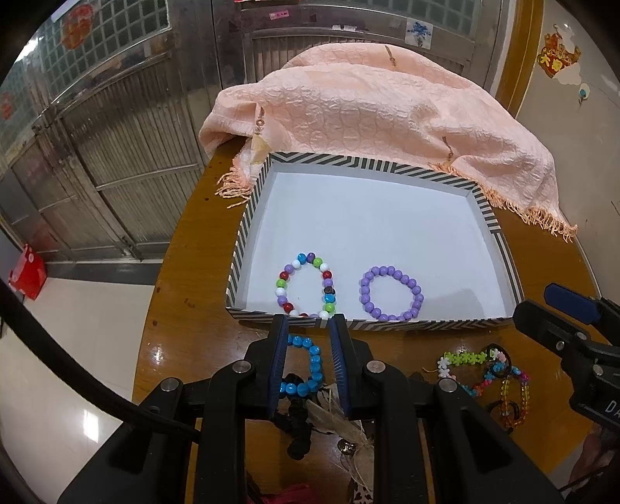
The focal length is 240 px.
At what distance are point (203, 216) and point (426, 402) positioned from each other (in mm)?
319

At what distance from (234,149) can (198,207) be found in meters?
0.16

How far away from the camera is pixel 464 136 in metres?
0.32

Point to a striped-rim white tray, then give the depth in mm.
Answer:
(388, 202), 309 mm

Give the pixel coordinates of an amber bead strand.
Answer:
(514, 399)

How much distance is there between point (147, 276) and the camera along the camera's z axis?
45.50 inches

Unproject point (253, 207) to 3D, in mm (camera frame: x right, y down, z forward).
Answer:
(-66, -60, 263)

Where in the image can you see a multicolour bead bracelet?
[306, 287]

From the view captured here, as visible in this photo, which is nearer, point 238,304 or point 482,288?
point 238,304

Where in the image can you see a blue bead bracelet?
(304, 366)

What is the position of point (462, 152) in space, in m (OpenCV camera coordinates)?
(0.292, -0.207, 0.357)

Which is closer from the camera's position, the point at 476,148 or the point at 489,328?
the point at 489,328

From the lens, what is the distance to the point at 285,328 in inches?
4.29

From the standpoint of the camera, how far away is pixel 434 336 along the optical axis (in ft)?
0.70

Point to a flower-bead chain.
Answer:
(473, 365)

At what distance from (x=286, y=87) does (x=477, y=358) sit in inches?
17.26

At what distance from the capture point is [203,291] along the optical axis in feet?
0.79

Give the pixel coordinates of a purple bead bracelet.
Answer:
[390,293]

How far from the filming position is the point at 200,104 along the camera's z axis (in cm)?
54.1

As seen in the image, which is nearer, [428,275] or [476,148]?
[428,275]

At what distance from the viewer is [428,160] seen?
14.80 inches

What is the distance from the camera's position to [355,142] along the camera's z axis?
36.1 centimetres

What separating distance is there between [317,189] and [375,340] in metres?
0.21
